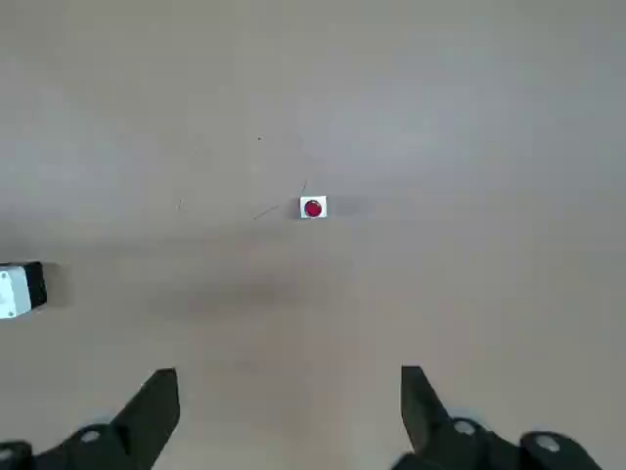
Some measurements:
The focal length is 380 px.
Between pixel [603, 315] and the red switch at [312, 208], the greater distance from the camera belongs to pixel [603, 315].
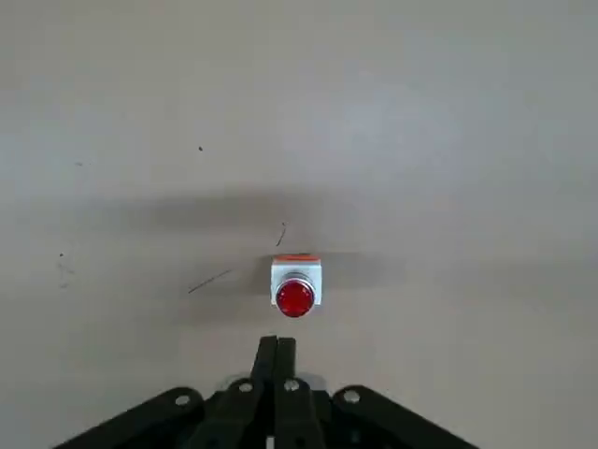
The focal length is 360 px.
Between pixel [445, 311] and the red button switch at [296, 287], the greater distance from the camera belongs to pixel [445, 311].
